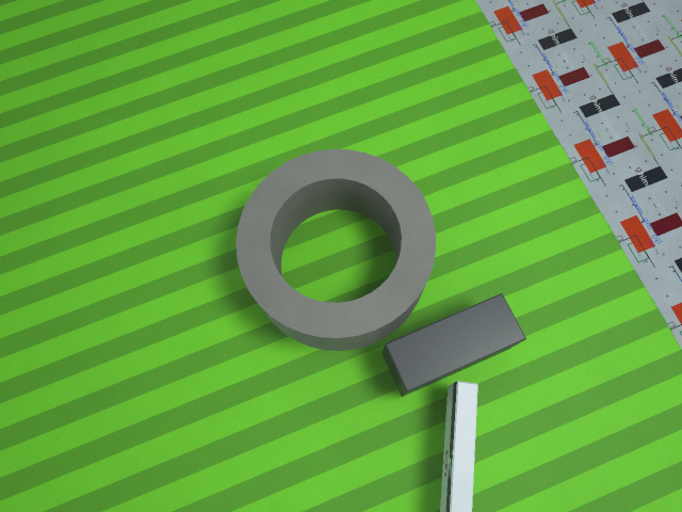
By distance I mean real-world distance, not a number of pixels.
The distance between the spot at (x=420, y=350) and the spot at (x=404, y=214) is 7.8 centimeters.
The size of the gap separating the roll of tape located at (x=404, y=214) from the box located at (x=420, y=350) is 0.8 centimeters.
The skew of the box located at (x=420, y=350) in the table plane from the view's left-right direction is 23 degrees.
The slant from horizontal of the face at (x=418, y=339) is 0 degrees.
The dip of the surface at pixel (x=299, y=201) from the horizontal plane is 90 degrees.
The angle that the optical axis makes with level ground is 72 degrees.
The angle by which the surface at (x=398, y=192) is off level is 0 degrees.
